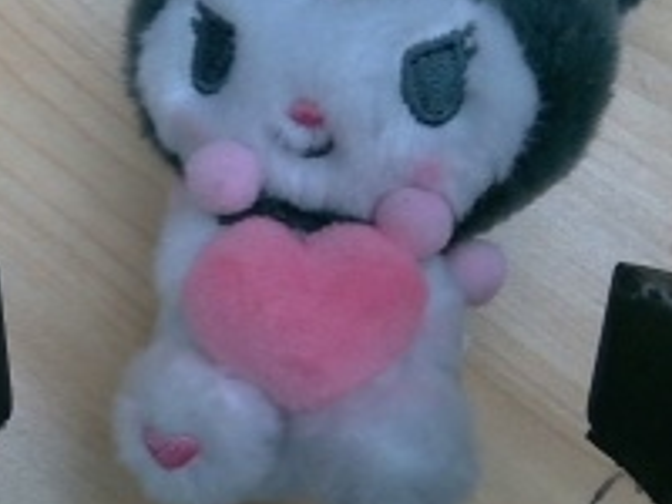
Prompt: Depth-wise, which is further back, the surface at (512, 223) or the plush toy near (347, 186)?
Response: The surface at (512, 223) is the farther one.

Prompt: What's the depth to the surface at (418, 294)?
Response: It's 9.8 cm away.

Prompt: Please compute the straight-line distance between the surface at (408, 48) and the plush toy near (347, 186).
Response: About 1.9 cm.

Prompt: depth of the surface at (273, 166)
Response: About 10.0 cm from the camera.

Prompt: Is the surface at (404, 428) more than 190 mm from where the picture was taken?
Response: No.

